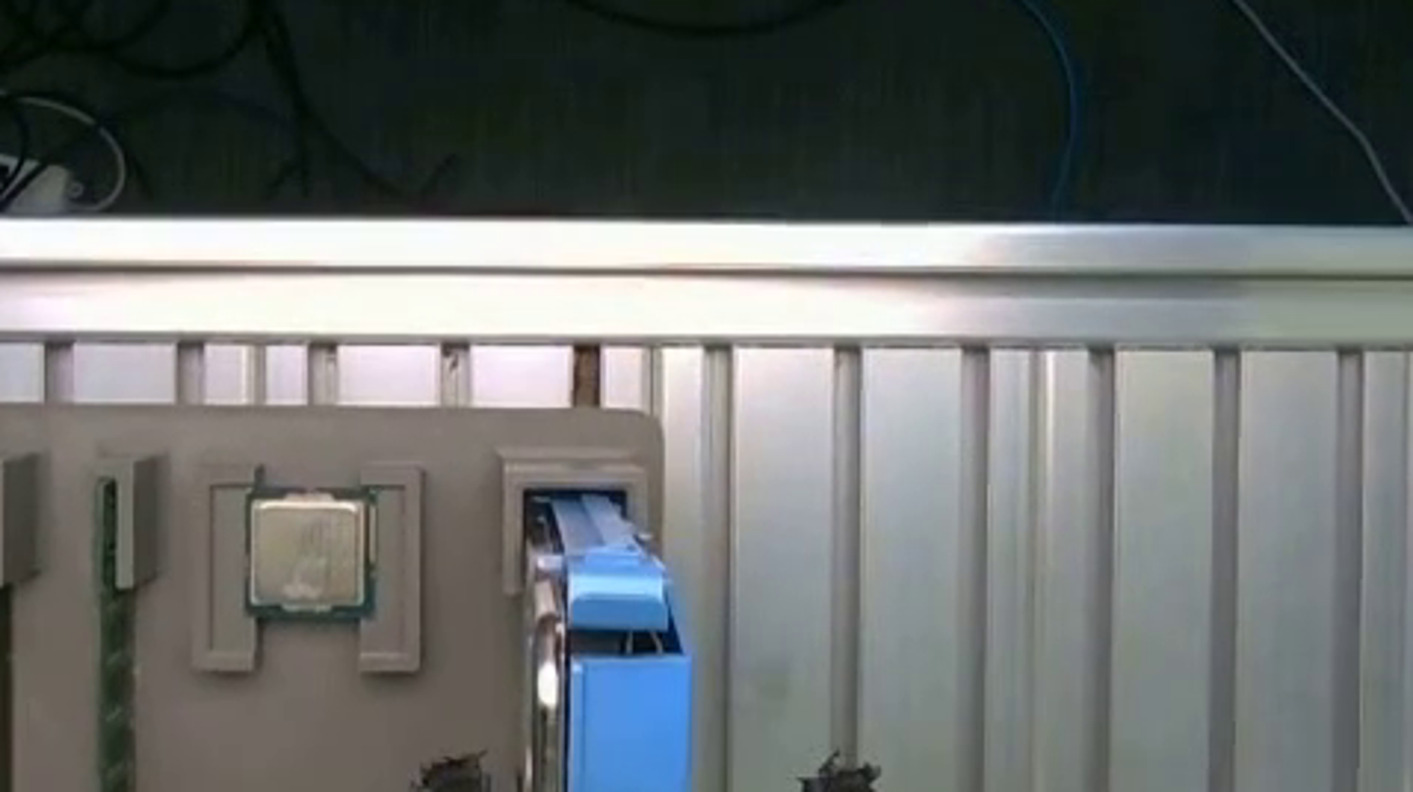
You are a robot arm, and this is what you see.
Query: Can you estimate how wide the processor chip at pixel <302, 536> actually is? No need to be exact. Spell it out.
Result: Three centimetres.
